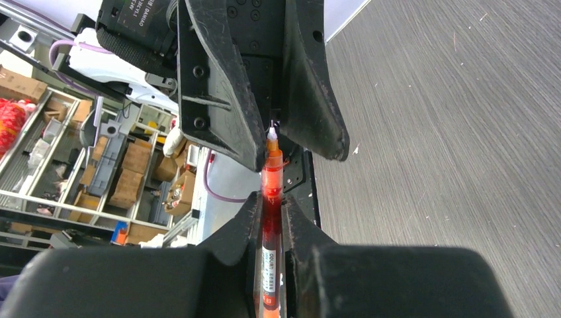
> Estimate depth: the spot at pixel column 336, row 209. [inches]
18.6
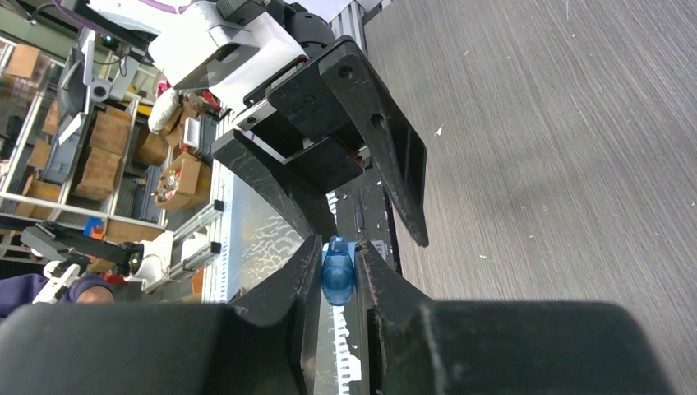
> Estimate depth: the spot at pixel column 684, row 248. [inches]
11.7
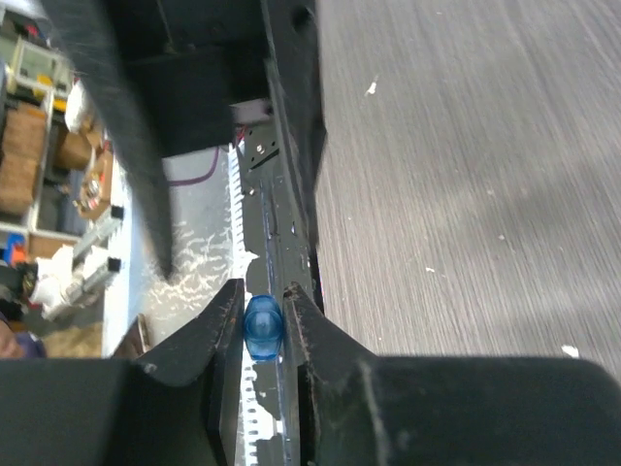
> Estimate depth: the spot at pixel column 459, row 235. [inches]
12.8
